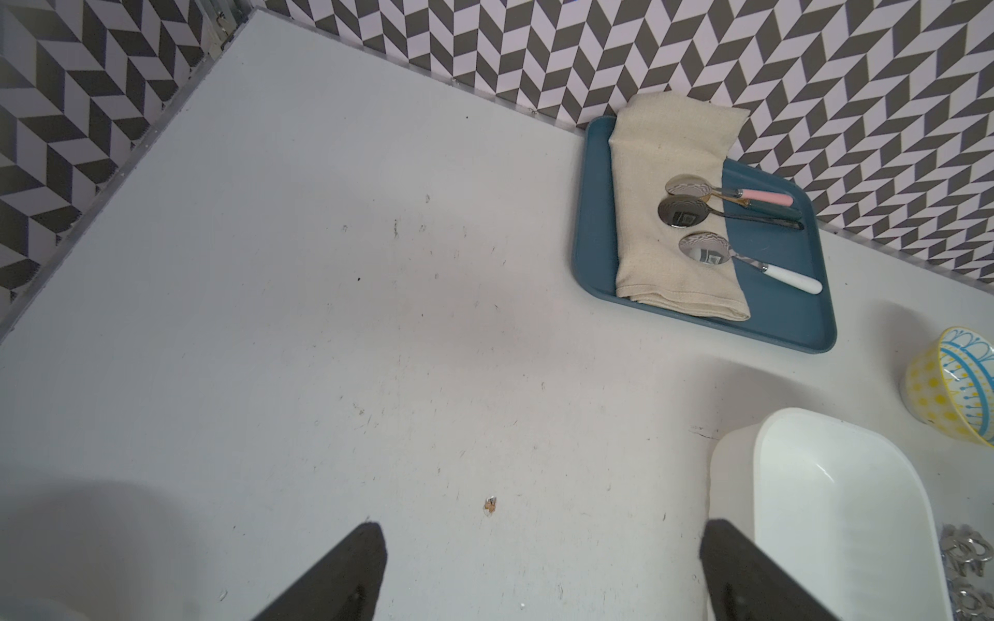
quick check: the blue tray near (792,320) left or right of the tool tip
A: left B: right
B
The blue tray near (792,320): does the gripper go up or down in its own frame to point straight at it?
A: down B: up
A
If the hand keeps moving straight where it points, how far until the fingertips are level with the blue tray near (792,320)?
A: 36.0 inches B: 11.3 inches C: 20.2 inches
B
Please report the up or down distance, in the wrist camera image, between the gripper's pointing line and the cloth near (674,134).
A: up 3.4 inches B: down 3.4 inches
A
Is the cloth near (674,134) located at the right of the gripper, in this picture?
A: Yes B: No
A
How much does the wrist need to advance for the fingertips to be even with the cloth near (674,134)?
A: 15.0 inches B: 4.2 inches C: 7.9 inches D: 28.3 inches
A
